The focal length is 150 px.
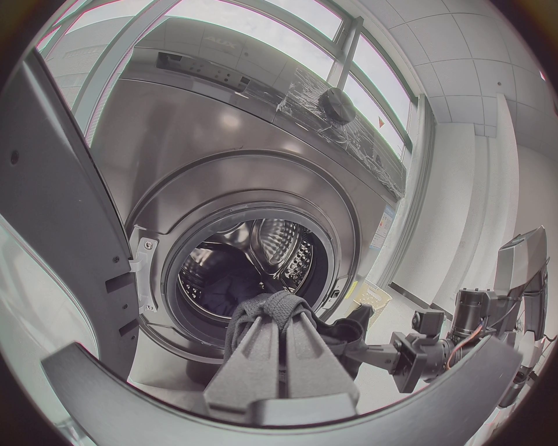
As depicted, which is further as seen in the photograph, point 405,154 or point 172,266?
point 405,154

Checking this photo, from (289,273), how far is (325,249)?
0.36m

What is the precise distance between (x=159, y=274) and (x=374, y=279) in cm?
199.1

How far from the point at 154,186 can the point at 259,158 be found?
13.0 cm

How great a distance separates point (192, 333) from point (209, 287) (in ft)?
0.66

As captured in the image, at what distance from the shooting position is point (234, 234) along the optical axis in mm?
481

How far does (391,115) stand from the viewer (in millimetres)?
1227

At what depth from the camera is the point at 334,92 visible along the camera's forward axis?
0.17 metres

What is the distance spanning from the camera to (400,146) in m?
1.51

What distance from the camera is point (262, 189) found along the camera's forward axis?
0.20 meters

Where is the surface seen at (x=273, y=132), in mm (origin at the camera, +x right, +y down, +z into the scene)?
(-8, -110, 169)

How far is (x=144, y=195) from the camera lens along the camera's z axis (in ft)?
0.45

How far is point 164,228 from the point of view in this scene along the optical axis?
0.16 m

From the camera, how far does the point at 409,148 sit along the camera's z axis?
4.888 feet

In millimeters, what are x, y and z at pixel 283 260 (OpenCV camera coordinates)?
(17, 160, 619)

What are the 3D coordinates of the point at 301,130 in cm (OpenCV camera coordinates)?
(2.9, -12.2, 17.9)

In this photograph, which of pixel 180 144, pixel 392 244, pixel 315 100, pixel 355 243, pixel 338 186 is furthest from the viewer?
pixel 392 244

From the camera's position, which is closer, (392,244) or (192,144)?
(192,144)

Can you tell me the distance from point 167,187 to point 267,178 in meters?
0.12

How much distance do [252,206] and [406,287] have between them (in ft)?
8.38

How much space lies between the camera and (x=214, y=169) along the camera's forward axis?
0.16m

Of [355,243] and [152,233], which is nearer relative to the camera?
[152,233]

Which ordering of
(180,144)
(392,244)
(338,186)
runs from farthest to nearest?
(392,244) → (338,186) → (180,144)
